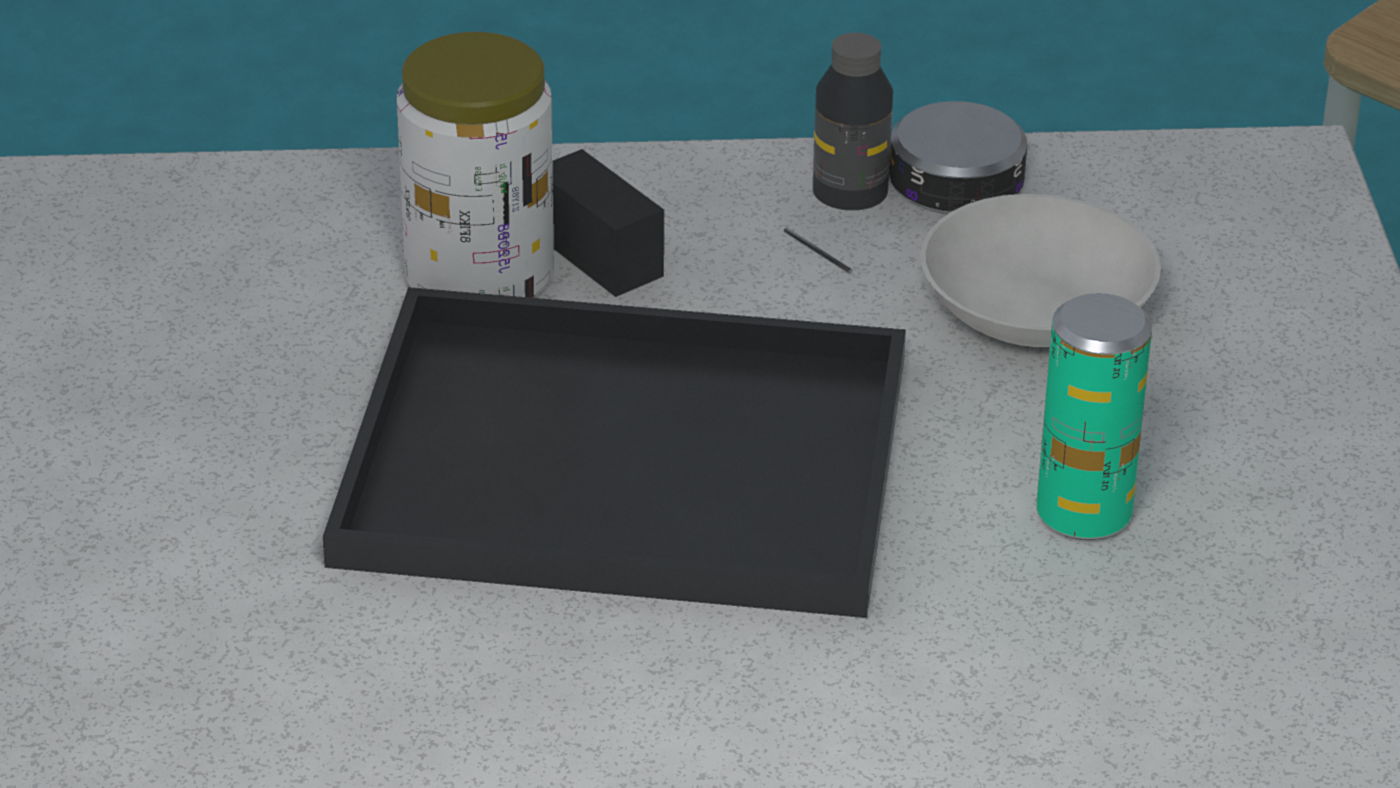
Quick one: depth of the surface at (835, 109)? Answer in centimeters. around 217 cm
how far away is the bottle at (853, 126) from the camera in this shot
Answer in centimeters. around 218 cm
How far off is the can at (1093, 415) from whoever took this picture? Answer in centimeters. around 190 cm
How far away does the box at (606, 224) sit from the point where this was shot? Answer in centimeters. around 211 cm
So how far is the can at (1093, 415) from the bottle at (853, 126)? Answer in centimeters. around 35 cm
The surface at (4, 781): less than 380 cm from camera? yes
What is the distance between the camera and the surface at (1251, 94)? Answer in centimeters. around 376 cm
